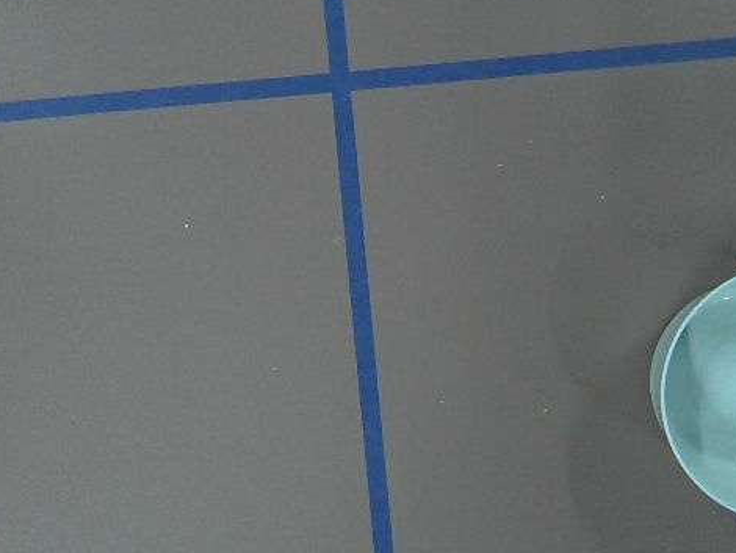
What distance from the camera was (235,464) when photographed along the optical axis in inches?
15.05

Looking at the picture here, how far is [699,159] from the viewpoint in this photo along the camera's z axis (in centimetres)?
37.8

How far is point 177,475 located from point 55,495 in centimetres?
6.5

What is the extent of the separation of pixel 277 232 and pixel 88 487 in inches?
6.57

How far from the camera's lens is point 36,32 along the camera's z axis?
1.249 ft

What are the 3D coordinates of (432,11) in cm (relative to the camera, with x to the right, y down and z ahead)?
(3.4, -13.8, 37.8)

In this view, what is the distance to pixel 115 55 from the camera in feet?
1.248

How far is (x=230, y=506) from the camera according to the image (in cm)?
38.3

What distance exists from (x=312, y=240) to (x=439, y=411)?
112 mm

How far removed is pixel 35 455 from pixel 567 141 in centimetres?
32.3

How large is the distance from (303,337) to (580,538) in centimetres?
18.1

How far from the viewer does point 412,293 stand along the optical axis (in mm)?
380

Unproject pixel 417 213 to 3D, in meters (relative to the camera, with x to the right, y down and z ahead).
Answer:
(0.026, -0.033, 0.380)

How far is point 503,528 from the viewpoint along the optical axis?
38.1 centimetres

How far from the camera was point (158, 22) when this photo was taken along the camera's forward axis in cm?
38.0

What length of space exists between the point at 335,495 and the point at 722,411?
0.207 m

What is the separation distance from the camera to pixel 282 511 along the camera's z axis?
382 mm

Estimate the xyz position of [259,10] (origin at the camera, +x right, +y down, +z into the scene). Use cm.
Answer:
(-5.6, -13.8, 37.9)
